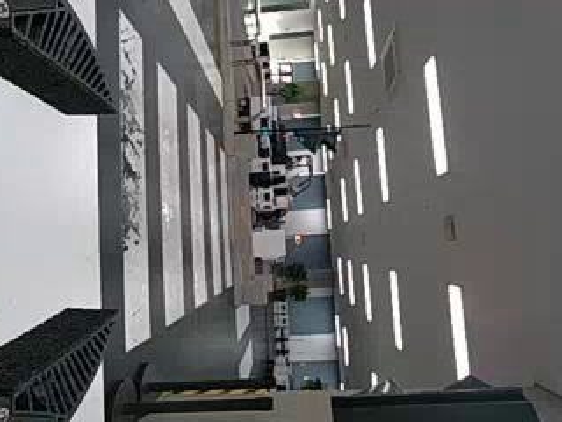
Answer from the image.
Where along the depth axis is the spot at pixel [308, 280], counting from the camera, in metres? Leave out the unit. 14.117
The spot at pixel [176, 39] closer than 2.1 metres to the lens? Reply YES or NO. NO
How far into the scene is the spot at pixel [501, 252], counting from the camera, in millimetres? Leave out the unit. 3122
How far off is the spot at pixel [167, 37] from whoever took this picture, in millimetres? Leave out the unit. 3572
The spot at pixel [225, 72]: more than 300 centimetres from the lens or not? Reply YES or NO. YES
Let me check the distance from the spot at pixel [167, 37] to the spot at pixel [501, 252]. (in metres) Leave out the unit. 3.481
